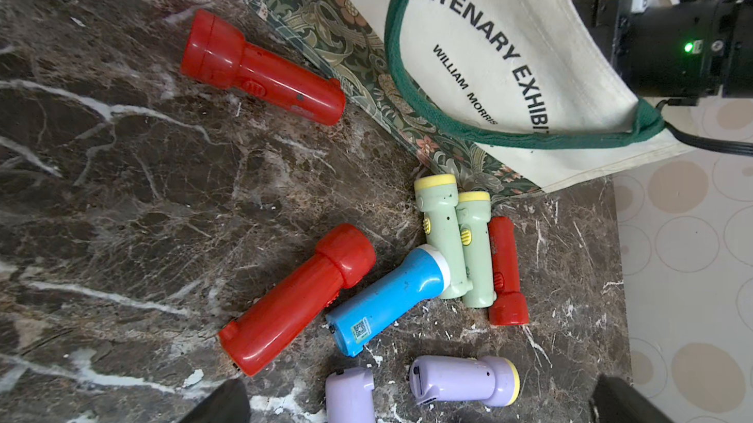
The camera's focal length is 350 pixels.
Measured across, the red flashlight at pixel (254, 338) comes to 3.4cm.
Comparing how far the marble and the blue flashlight at pixel (419, 280) are from the camera, the nearer is the marble.
Measured from the camera, the lilac flashlight at pixel (446, 379) is 32.2cm away.
